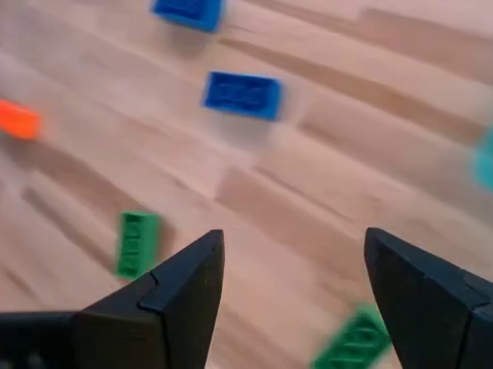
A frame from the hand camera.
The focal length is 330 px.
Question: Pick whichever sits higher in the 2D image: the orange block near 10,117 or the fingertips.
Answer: The orange block near 10,117.

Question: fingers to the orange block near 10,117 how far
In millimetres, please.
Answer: 445 millimetres.

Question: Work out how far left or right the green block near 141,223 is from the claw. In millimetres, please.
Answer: 132 millimetres to the left.

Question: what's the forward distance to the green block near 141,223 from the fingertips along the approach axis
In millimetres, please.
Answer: 191 millimetres.

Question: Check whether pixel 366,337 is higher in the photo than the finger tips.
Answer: No.

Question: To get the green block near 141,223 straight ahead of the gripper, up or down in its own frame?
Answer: Down.

